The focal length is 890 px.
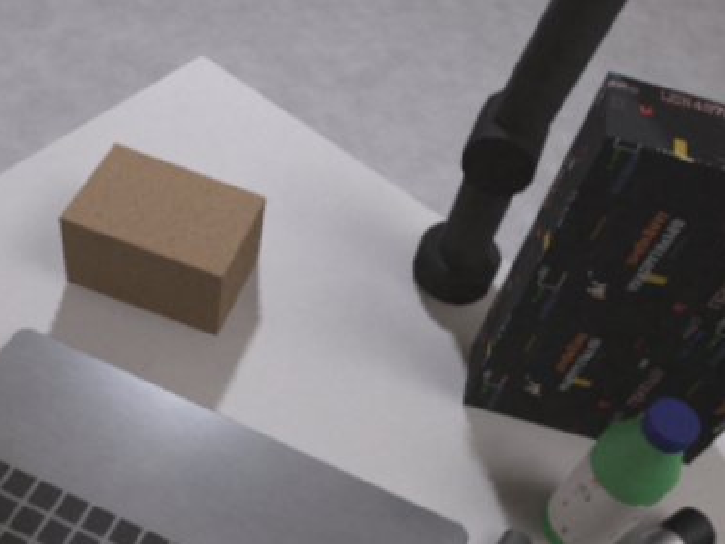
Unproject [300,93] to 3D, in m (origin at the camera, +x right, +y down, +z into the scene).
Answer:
(-0.134, -0.387, 1.959)

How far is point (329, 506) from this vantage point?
22.92 inches

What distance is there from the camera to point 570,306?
0.563 metres

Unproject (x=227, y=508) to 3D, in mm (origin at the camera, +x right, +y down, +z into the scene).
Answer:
(-88, 154, 568)

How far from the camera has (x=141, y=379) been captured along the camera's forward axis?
0.617m

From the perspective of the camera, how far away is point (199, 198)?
65.3 centimetres

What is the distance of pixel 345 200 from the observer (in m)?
0.781

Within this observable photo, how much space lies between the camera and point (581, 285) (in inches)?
21.53

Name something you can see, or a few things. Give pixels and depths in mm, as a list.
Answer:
- bottle [620,481]: 525 mm

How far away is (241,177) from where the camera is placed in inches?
30.52

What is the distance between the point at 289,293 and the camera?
2.313 feet
